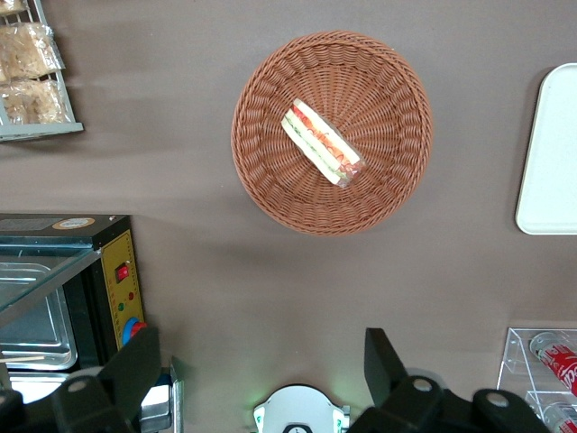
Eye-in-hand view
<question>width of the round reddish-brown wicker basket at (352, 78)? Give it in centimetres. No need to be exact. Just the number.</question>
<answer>29</answer>
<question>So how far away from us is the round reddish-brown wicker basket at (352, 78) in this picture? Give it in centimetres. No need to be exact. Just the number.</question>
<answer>52</answer>
